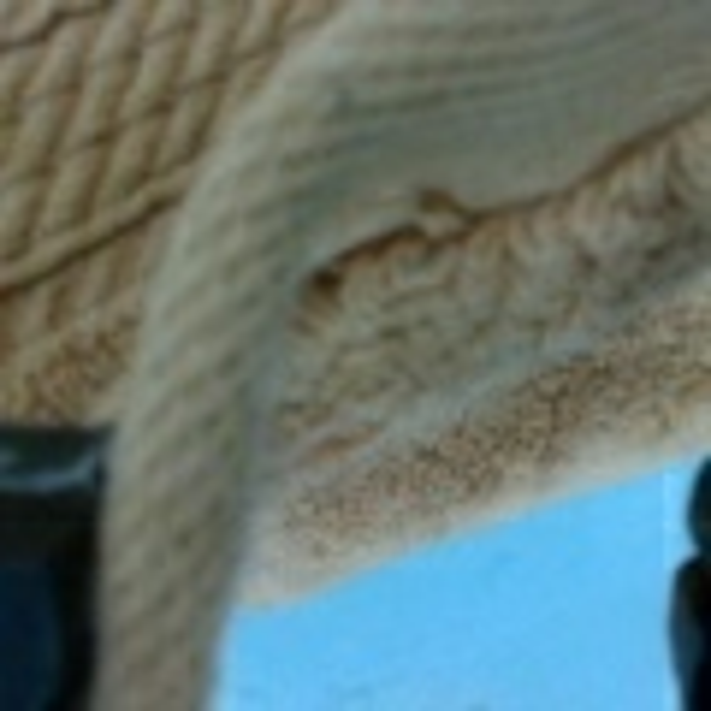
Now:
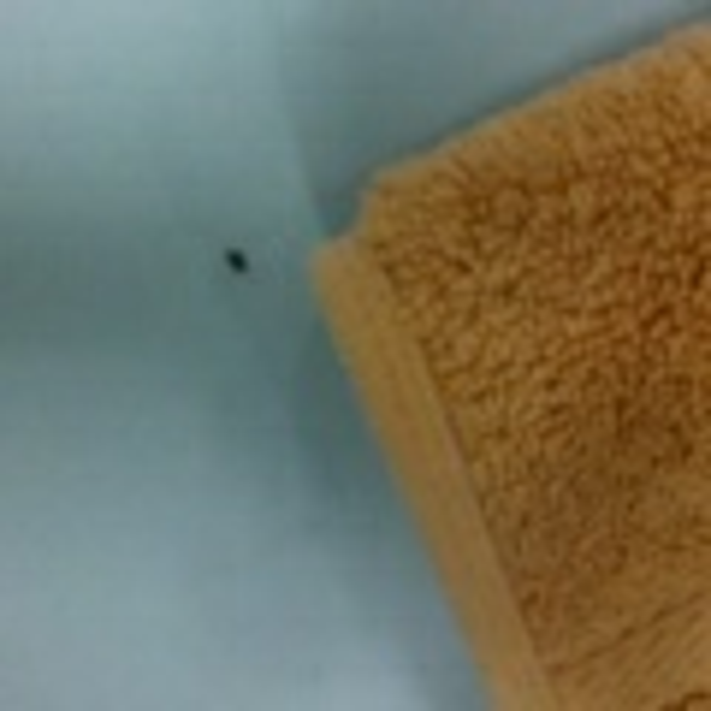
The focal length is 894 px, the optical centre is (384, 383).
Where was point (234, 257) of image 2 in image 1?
out of view
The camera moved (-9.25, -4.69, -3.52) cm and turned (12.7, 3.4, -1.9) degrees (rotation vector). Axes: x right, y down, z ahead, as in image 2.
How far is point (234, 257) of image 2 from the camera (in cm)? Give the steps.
Same point in image 1: out of view, so can't triangulate
Depth ≈ 12.2 cm
